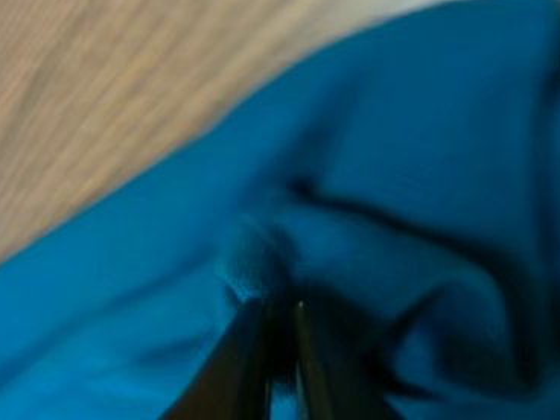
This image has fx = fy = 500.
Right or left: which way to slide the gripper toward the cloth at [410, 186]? Looks like right.
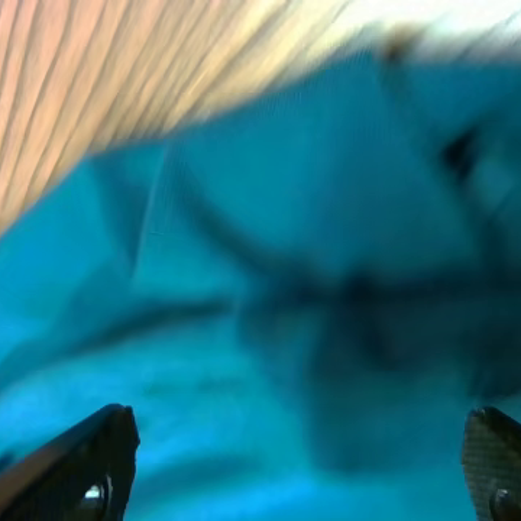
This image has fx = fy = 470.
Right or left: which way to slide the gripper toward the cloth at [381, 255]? Looks like right.
